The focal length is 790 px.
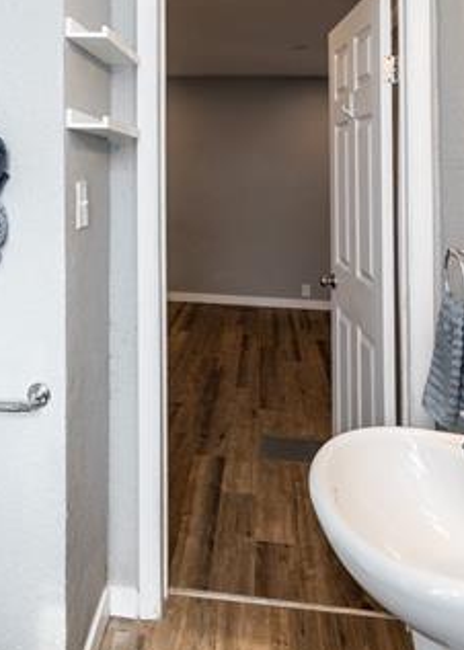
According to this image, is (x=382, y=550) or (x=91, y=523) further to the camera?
(x=91, y=523)

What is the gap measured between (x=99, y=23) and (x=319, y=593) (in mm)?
1860

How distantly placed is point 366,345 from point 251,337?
13.7ft

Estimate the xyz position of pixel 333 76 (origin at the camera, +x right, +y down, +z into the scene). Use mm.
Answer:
(390, -944, 3324)

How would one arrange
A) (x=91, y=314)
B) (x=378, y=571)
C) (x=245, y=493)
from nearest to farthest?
(x=378, y=571)
(x=91, y=314)
(x=245, y=493)

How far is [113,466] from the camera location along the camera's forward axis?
2.36 m

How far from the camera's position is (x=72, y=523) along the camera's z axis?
186cm

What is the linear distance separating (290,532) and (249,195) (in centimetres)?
553

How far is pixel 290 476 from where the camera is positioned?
3723mm

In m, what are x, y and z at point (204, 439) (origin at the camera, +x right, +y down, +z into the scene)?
(-0.15, 0.64, 4.25)

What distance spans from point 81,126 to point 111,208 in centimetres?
54

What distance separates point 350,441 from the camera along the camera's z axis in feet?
5.03

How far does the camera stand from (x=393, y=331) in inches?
96.6

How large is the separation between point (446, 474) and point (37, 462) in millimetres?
899

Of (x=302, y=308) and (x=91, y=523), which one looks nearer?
(x=91, y=523)

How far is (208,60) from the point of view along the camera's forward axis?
7221mm

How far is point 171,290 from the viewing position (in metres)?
8.26

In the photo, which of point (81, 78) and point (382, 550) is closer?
point (382, 550)

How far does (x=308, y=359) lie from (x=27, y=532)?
14.7ft

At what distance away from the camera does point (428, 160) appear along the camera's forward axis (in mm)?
2335

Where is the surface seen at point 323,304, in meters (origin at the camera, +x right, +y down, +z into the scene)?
(0.91, -0.16, 8.22)

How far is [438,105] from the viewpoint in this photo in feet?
7.61

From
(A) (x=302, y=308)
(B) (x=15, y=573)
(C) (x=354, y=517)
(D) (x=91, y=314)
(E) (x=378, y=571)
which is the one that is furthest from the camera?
(A) (x=302, y=308)
